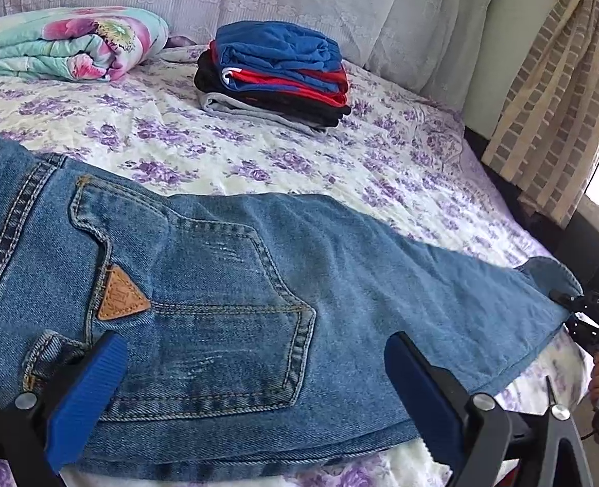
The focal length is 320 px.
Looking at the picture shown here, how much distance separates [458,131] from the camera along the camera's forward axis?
0.928m

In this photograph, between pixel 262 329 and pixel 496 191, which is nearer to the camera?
pixel 262 329

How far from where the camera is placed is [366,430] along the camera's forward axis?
11.5 centimetres

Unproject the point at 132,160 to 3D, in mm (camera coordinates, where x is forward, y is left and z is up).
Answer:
(250, 148, 76)

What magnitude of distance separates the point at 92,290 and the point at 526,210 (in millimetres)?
1076

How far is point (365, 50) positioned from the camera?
81.9 centimetres

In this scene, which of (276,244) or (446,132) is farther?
(446,132)

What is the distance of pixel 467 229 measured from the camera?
479 mm

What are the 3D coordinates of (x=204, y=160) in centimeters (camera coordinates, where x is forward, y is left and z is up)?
(30.4, 9.5, 8.5)

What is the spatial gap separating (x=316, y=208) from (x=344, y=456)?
15.6 centimetres

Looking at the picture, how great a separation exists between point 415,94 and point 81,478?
1.191 meters

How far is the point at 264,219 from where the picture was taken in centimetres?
19.1

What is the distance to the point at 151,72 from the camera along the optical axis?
21.56 inches

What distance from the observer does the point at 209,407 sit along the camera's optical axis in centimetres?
9.6

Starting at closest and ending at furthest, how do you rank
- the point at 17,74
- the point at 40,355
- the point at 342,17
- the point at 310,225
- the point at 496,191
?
1. the point at 40,355
2. the point at 310,225
3. the point at 17,74
4. the point at 342,17
5. the point at 496,191

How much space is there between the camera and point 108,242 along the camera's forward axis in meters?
0.123

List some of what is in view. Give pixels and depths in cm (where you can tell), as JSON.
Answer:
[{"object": "bed", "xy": [309, 156], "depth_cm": 43.0}, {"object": "rolled floral quilt", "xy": [57, 46], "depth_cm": 32.2}, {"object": "curtain", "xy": [561, 79]}, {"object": "denim pants", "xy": [175, 306], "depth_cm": 12.7}]

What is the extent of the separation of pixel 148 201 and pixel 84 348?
0.087 metres
